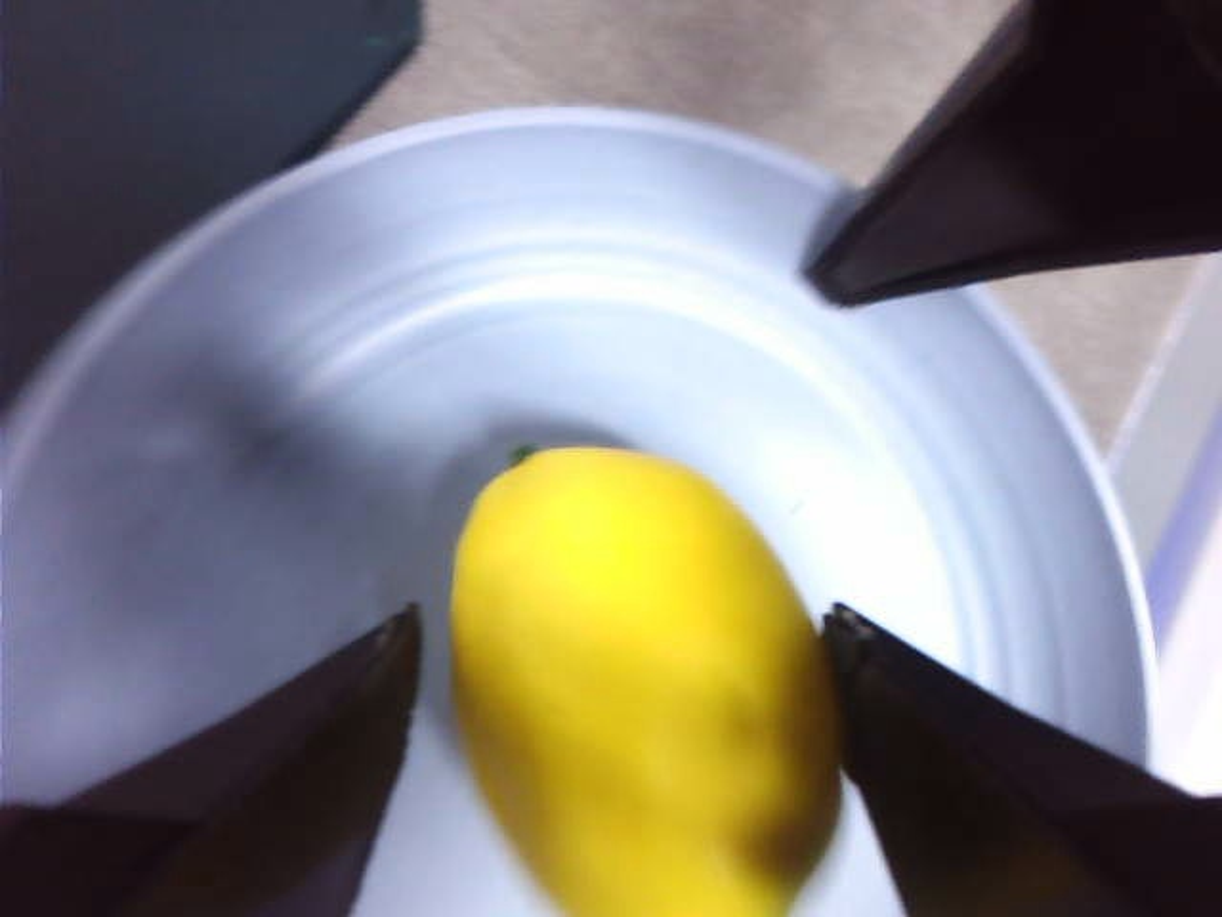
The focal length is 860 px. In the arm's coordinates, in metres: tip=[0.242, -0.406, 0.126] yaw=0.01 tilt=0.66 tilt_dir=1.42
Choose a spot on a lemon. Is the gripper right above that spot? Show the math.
Lemon: at (640, 677)
Spot straight below the gripper: (632, 668)
Error right in the image ≈ -0.002 m
Error up in the image ≈ -0.003 m
Image right, in the arm's axes = (cos(yaw), sin(yaw)) = (cos(0.01), sin(0.01)) = (1.000, 0.010)
Image up, in the arm's axes = (-sin(yaw), cos(yaw)) = (-0.010, 1.000)
Move = error right × image right + error up × image up = -0.002 × (1.000, 0.010) + (-0.003) × (-0.010, 1.000) = (-0.002, -0.003) m
Target = tip + move = (0.242, -0.406) + (-0.002, -0.003) = (0.240, -0.409) m
Length of the move = √((-0.002)² + (-0.003)²) = 0.004 m
Lined up (within 0.02 m)? 0.004 < 0.02, so yes
